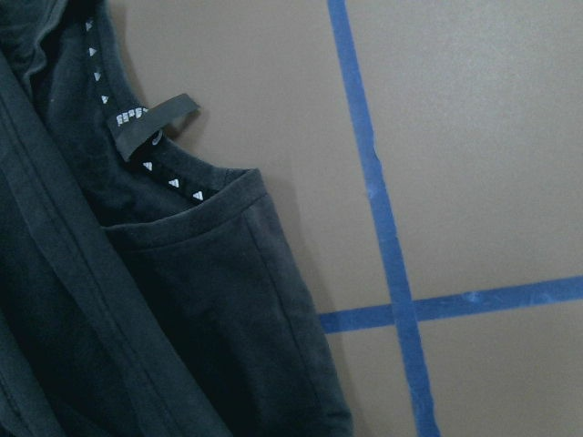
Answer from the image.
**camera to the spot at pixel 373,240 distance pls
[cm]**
20.7 centimeters

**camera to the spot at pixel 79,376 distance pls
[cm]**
21.3 centimeters

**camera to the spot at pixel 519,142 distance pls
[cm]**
20.4 centimeters

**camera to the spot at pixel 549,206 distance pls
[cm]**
19.4 centimeters

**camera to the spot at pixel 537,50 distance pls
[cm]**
21.2 centimeters

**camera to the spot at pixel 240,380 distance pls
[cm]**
19.8 centimeters

